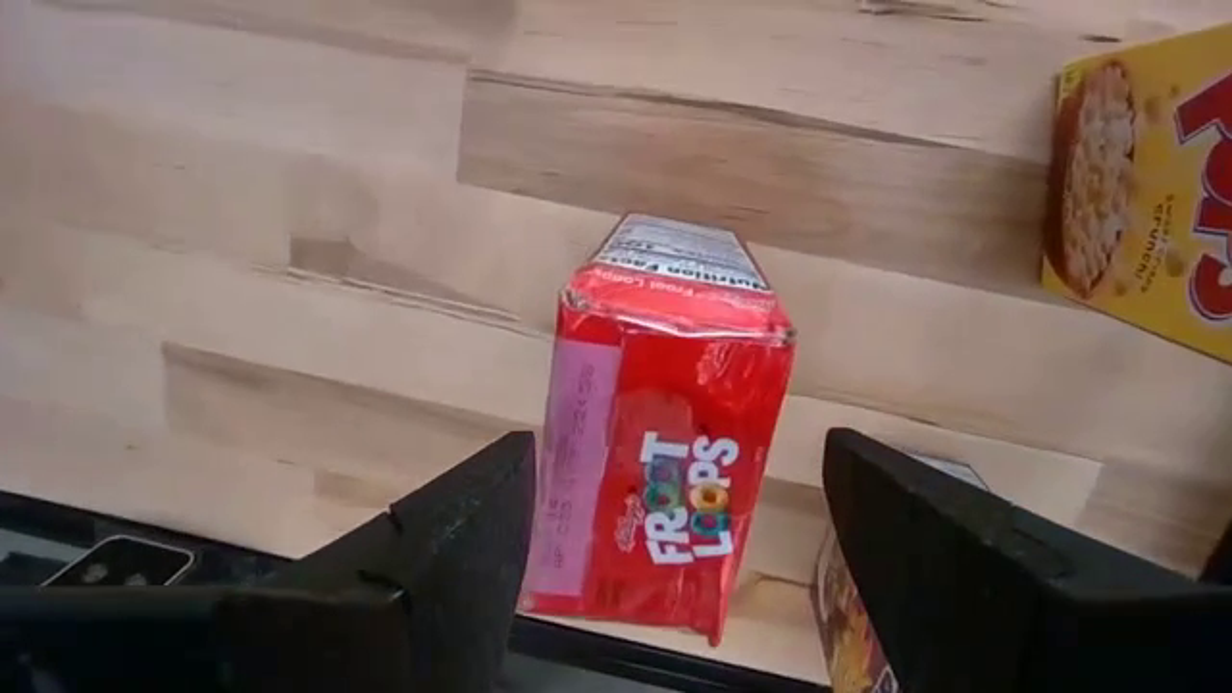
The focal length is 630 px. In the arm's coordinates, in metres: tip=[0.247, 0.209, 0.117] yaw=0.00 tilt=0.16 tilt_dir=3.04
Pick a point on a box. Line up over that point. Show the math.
Box: at (674, 353)
Going straight down, the gripper lands at: (685, 450)
Error right in the picture ≈ -0.002 m
Error up in the picture ≈ 0.018 m
Picture right, in the arm's axes = (cos(yaw), sin(yaw)) = (cos(0.00), sin(0.00)) = (1.000, 0.000)
Picture up, in the arm's axes = (-sin(yaw), cos(yaw)) = (0.000, 1.000)
Move = error right × picture right + error up × picture up = -0.002 × (1.000, 0.000) + 0.018 × (0.000, 1.000) = (-0.002, 0.018) m
Goal = tip + move = (0.247, 0.209) + (-0.002, 0.018) = (0.245, 0.227) m
Distance to move = √((-0.002)² + 0.018²) = 0.018 m
Lined up already (within 0.02 m)? 0.018 < 0.02, so yes
